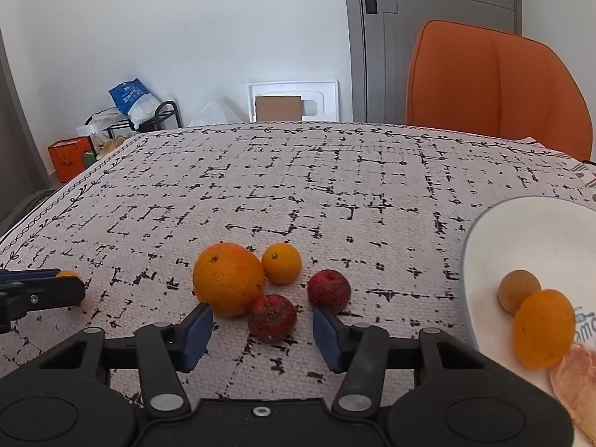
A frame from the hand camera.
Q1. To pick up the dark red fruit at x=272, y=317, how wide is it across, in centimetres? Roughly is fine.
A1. approximately 2 cm

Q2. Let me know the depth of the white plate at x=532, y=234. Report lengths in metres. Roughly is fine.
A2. approximately 0.16 m

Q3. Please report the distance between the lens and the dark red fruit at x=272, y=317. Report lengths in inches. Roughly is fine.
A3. approximately 6 in

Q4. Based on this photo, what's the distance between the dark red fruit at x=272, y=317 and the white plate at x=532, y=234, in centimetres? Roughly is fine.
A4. approximately 18 cm

